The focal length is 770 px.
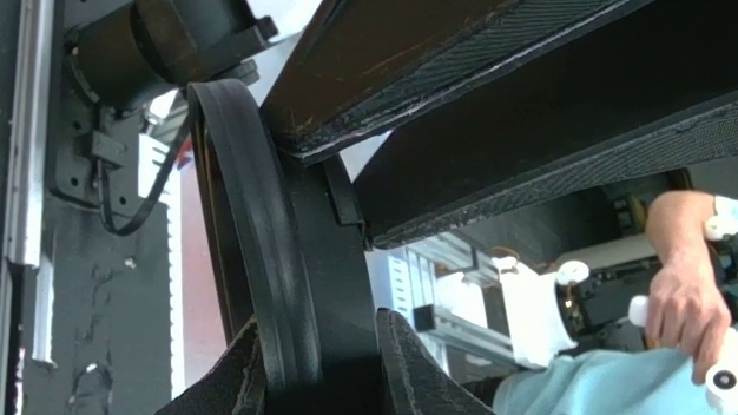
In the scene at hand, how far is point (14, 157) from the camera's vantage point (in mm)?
456

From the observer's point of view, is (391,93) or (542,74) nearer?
(391,93)

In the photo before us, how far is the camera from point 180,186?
572 millimetres

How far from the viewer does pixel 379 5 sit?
0.391 feet

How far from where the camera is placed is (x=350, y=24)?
0.121 m

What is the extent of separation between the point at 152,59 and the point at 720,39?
1.338ft

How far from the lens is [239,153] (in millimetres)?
113

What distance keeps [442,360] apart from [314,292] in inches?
32.19

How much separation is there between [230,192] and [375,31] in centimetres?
3.3

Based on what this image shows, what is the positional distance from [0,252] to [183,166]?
0.179m

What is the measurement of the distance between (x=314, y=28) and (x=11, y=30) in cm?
42.5

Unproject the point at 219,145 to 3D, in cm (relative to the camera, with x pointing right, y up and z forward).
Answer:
(-2.2, 0.9, 11.4)

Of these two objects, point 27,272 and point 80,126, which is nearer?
point 27,272

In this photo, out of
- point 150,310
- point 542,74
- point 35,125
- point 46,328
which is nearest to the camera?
point 542,74

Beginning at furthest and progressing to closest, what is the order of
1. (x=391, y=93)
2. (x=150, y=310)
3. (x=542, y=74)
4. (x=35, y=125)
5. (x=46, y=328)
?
(x=150, y=310)
(x=35, y=125)
(x=46, y=328)
(x=542, y=74)
(x=391, y=93)

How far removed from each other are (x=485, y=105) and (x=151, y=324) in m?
0.412

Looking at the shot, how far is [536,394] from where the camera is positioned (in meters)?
1.062

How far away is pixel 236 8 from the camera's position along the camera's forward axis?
0.434m

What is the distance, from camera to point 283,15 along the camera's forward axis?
1.440ft

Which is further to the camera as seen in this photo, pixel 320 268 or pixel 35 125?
pixel 35 125

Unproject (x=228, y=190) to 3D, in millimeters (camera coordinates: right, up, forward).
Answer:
(-21, 2, 111)

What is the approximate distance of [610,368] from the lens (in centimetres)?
106.2

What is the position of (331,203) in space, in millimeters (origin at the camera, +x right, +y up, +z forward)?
(-6, 1, 122)
